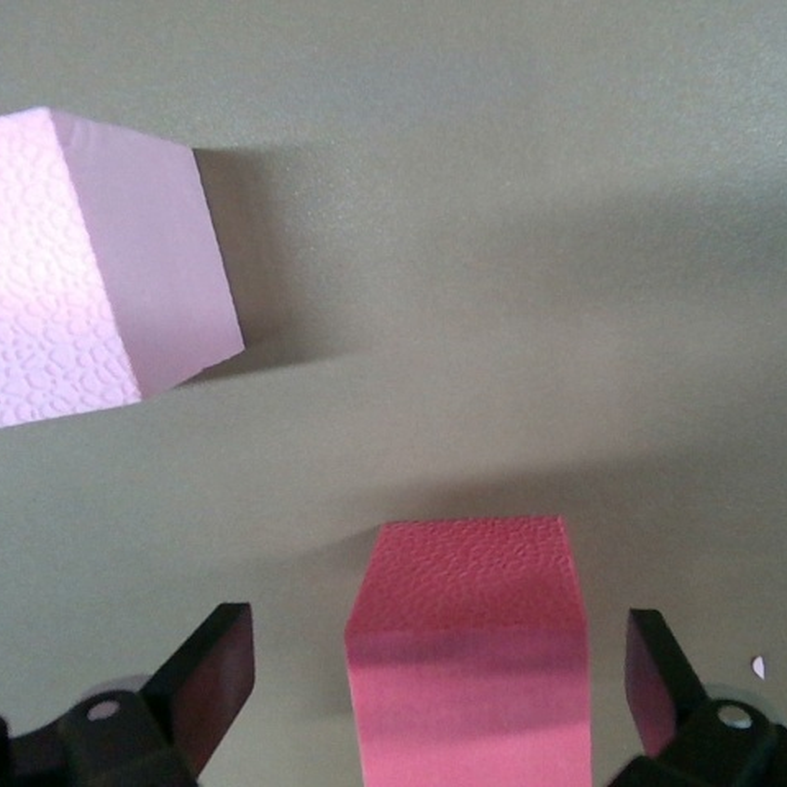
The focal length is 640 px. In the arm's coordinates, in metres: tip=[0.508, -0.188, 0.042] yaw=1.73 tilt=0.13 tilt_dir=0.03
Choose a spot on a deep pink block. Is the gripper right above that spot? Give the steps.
Deep pink block: at (468, 633)
Spot straight below the gripper: (440, 640)
Offset right in the picture ≈ 0.008 m
Offset up in the picture ≈ 0.013 m
Picture right, in the arm's axes = (cos(yaw), sin(yaw)) = (cos(1.73), sin(1.73)) = (-0.159, 0.987)
Picture up, in the arm's axes = (-sin(yaw), cos(yaw)) = (-0.987, -0.159)
Move = offset right × picture right + offset up × picture up = 0.008 × (-0.159, 0.987) + 0.013 × (-0.987, -0.159) = (-0.014, 0.006) m
New position = tip + move = (0.508, -0.188) + (-0.014, 0.006) = (0.494, -0.182) m
Distance to move = √((-0.014)² + 0.006²) = 0.015 m
Lined up (within 0.02 m)? 0.015 < 0.02, so yes
